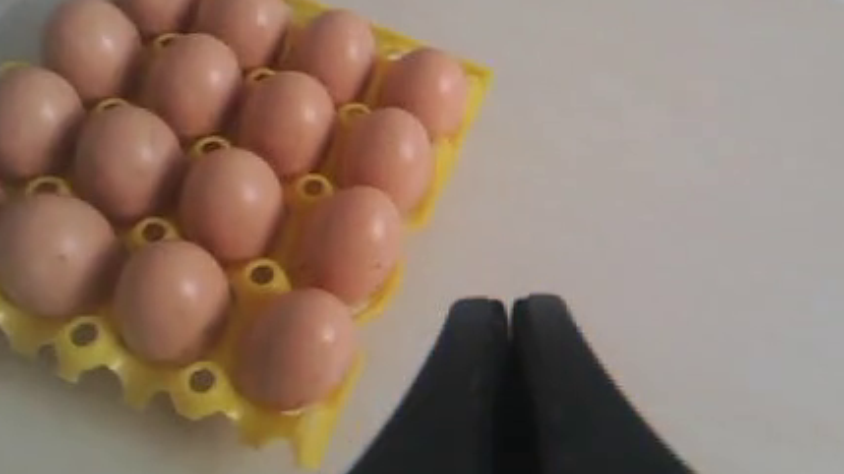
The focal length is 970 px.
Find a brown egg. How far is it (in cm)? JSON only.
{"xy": [298, 349], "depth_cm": 35.6}
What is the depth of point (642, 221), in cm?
51.3
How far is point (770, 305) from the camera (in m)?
0.495
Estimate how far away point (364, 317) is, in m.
0.400
